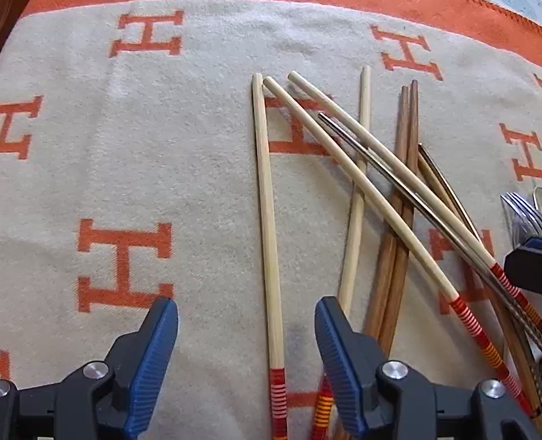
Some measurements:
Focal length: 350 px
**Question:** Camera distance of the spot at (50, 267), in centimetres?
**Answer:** 14.1 centimetres

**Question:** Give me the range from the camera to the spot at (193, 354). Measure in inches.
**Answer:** 5.5 inches

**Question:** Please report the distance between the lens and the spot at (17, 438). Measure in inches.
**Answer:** 2.1 inches

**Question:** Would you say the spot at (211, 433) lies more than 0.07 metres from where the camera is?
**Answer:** yes

